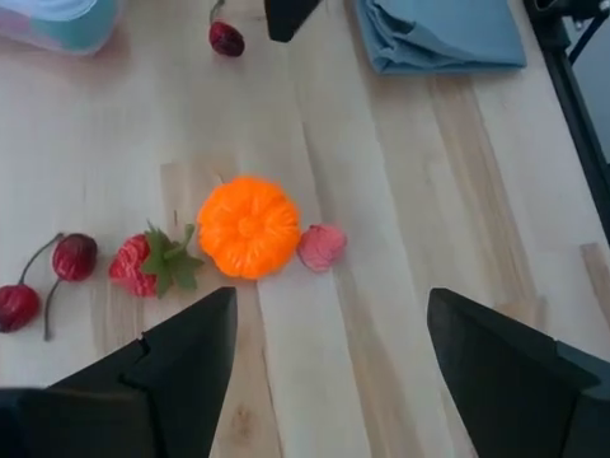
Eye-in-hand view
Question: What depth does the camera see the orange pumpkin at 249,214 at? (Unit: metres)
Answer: 0.20 m.

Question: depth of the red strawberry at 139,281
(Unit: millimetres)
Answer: 197 mm.

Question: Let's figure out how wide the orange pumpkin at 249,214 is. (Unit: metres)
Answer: 0.05 m.

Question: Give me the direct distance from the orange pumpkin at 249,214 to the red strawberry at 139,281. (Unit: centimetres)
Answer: 6 cm.

